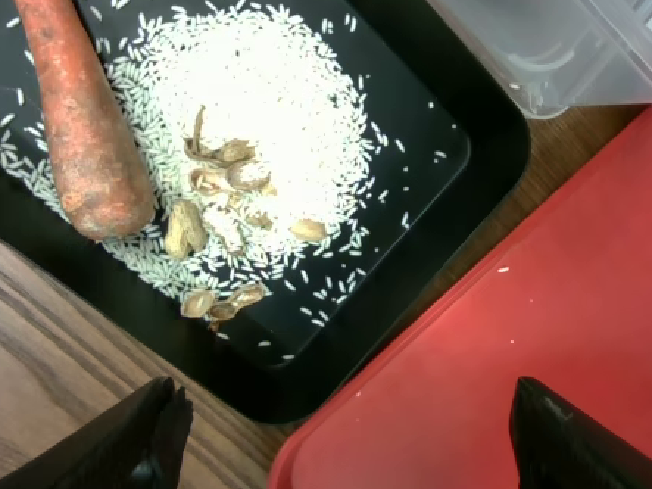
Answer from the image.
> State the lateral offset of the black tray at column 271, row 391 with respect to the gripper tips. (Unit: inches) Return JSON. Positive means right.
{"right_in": -1.5}
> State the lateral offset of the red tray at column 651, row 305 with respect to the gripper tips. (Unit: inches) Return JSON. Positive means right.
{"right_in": 7.5}
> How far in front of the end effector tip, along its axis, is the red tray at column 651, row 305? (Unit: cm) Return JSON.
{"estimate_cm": 17.8}
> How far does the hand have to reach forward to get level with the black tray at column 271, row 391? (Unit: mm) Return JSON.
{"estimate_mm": 108}
